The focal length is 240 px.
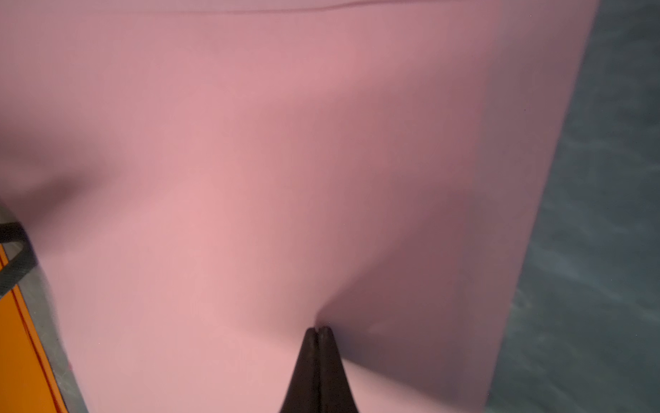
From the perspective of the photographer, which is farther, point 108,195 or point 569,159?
point 108,195

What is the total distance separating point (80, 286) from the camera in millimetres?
138

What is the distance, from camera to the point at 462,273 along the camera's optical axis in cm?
7.9

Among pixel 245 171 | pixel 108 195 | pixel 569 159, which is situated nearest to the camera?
pixel 569 159

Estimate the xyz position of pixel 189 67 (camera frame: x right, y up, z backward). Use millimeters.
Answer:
(-52, 48, -85)

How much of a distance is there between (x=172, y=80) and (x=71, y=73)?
6.0 centimetres

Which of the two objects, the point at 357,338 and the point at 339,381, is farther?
the point at 357,338

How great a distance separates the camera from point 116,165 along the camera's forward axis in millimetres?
104

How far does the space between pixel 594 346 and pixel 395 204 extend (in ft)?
0.218

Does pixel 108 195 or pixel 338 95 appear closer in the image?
pixel 338 95

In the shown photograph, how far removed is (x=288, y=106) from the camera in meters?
0.079

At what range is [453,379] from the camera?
0.087 meters

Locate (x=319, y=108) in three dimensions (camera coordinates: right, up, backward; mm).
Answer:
(-4, 30, -77)

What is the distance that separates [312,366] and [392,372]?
0.038 meters

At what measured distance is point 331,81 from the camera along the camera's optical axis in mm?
75

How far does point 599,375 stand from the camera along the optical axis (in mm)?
74

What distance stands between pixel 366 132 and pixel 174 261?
0.100m

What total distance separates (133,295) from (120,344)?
4.2 centimetres

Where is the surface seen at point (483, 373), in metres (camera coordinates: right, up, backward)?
(0.051, -0.052, -0.084)

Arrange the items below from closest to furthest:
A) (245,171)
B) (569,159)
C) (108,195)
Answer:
(569,159) → (245,171) → (108,195)

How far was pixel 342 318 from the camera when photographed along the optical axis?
9.4 centimetres

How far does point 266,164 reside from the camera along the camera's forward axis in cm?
8.6

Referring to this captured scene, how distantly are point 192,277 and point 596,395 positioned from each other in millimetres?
147
